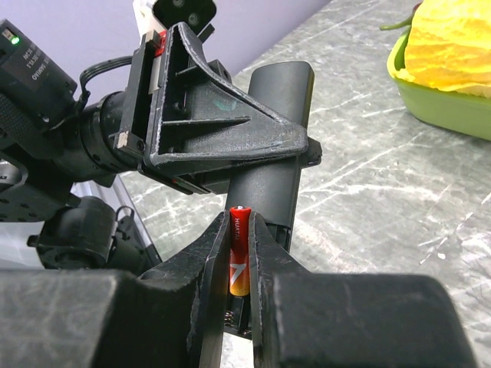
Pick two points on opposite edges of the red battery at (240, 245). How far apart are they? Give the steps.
Actual span ~ 4.5 cm
Edges: (240, 206), (240, 296)
Span in pixels = 296 - 206 = 90 px
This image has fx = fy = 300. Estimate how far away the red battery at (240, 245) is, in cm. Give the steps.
Depth = focal length * actual span / span in pixels = 300 * 4.5 / 90 = 15.0 cm
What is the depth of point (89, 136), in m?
0.210
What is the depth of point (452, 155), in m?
0.365
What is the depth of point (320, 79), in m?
0.540
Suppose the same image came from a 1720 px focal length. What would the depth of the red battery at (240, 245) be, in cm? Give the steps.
Depth = focal length * actual span / span in pixels = 1720 * 4.5 / 90 = 86.0 cm
